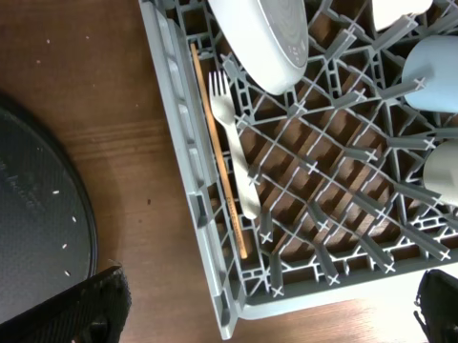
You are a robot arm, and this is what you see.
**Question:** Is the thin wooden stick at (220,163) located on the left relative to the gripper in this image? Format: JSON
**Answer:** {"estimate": true}

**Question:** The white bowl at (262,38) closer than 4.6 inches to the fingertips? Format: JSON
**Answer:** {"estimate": false}

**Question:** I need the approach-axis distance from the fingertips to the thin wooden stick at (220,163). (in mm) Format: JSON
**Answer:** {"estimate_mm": 237}

